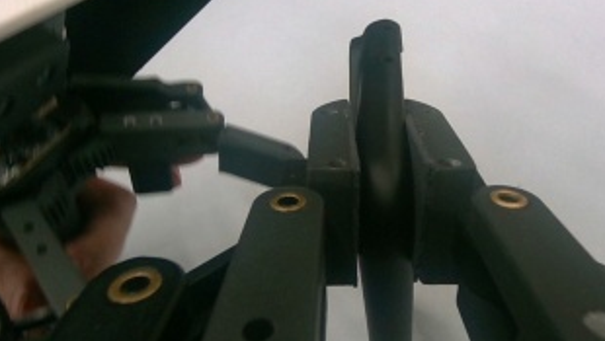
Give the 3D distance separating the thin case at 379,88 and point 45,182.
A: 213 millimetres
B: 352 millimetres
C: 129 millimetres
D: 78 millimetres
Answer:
C
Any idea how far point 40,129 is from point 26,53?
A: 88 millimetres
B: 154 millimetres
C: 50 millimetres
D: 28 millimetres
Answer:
D
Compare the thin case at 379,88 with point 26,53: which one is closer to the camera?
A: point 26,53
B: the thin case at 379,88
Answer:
B
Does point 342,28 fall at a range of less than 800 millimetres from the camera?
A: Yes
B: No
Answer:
A
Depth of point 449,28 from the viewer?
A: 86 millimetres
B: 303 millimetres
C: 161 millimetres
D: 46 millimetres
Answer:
B
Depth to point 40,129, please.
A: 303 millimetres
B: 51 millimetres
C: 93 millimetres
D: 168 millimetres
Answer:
D
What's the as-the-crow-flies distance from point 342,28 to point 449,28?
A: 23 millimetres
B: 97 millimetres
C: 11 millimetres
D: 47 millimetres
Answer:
B
